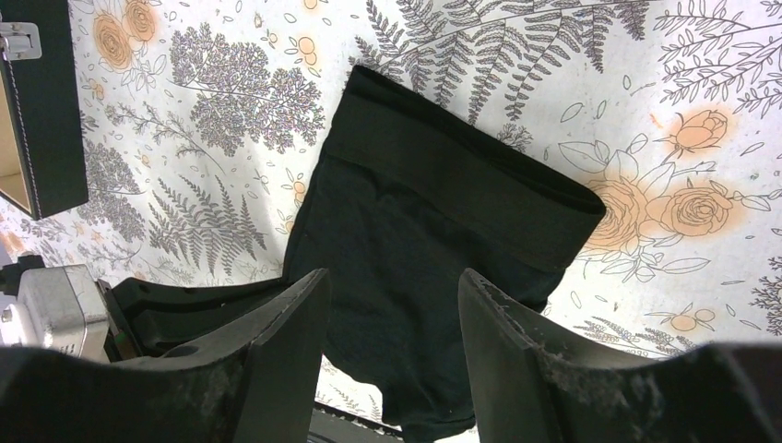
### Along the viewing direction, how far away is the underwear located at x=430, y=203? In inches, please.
Roughly 9.6 inches from the viewpoint.

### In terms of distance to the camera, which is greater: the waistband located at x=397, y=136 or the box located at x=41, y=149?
The box lies farther out.

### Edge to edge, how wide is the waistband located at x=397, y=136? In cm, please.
Around 5.0 centimetres across.

